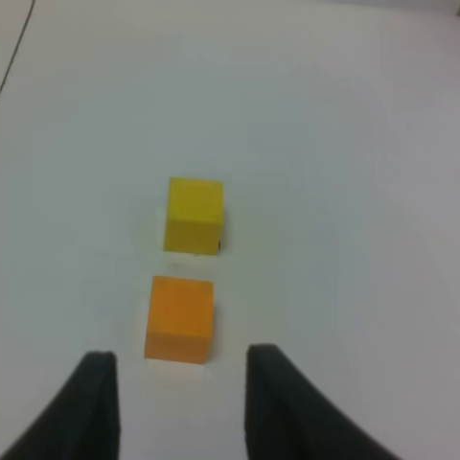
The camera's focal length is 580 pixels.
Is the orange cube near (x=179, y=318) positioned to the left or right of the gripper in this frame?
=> right
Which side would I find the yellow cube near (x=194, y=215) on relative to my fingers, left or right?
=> right
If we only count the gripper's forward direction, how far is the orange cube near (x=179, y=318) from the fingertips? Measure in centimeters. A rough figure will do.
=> around 20 cm
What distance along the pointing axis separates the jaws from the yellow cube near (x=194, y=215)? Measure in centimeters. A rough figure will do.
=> around 28 cm
